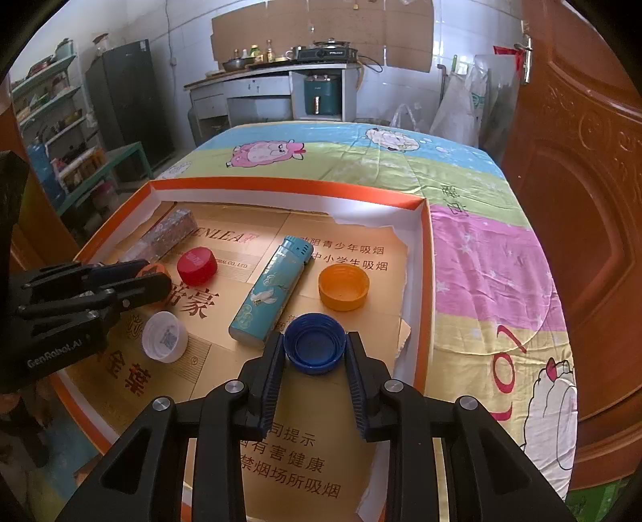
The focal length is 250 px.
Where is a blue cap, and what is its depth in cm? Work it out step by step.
Pixel: (315, 343)
Edge pixels: (315, 312), (315, 374)
Size in pixels = 374 - 312 = 62 px
True size: about 3.1 cm
Depth = focal length * true size / size in pixels = 250 * 3.1 / 62 = 12.5 cm
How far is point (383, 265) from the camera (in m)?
0.166
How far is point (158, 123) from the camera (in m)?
1.831
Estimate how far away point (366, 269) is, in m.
0.165
